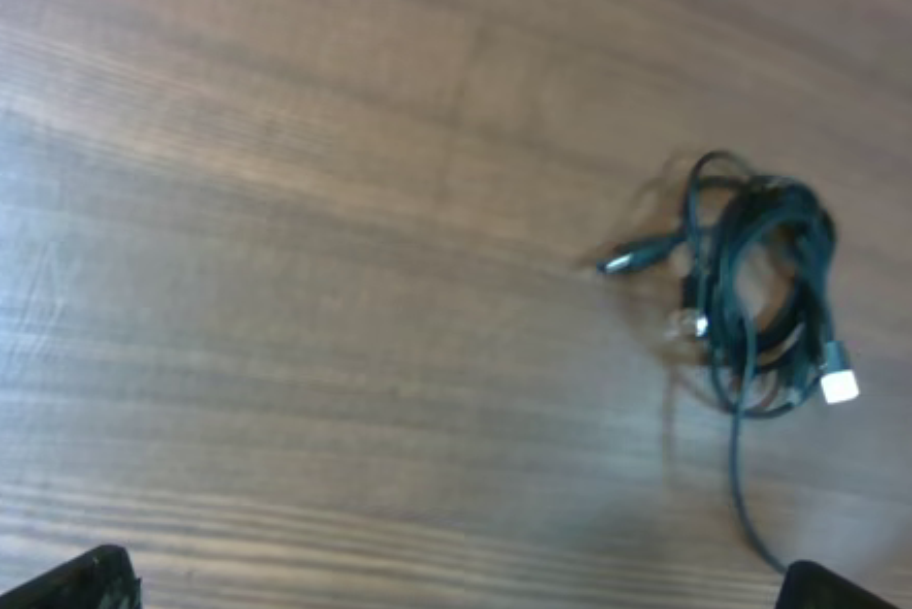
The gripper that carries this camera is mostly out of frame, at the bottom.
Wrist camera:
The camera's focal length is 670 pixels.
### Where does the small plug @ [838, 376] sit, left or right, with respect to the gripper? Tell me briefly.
Going by the photo, right.

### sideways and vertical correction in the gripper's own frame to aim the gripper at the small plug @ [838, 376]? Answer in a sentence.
You'd move 19.2 centimetres to the right and 9.0 centimetres down.

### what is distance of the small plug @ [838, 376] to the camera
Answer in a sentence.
I'd estimate 34.2 centimetres.

